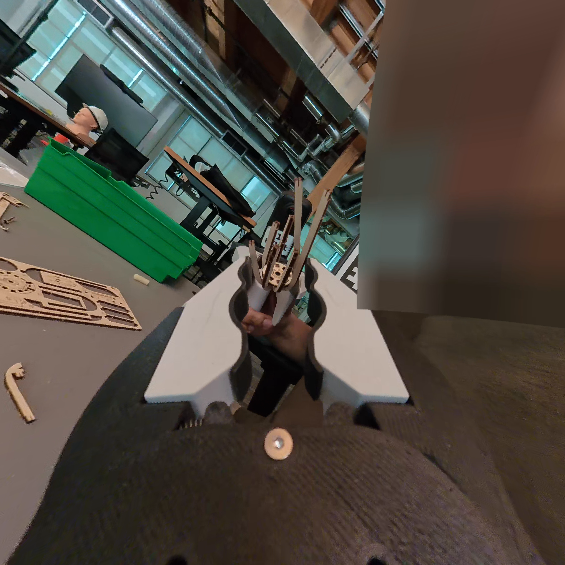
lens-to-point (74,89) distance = 4.23 metres.
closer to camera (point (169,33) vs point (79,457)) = Point (79,457).
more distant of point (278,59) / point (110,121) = Point (110,121).
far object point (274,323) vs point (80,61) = Point (80,61).
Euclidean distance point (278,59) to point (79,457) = 4.53 metres.
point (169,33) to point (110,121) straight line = 1.86 metres.
